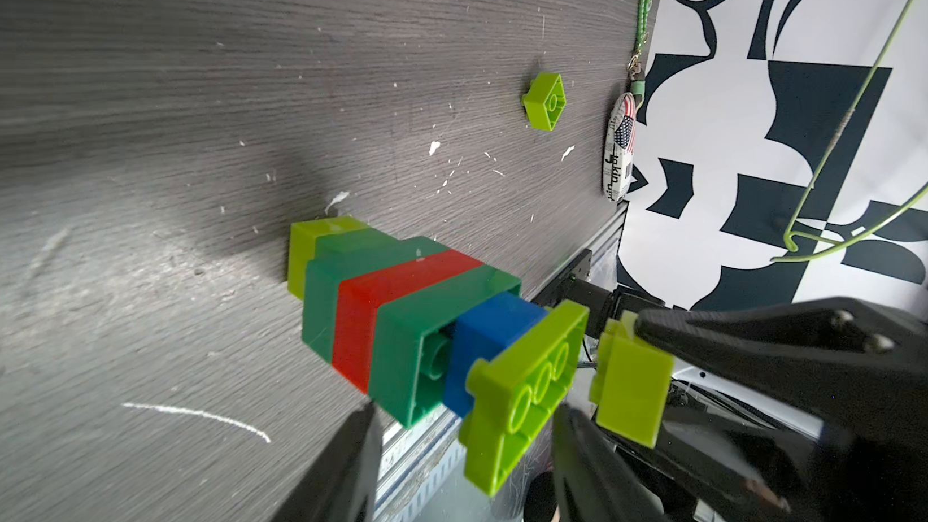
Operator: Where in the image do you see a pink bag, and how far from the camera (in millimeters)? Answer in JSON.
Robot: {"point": null, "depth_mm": null}
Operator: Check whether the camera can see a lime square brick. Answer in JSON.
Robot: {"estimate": true}
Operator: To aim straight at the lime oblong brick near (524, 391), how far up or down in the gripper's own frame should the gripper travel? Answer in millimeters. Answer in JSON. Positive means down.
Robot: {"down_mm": -7}
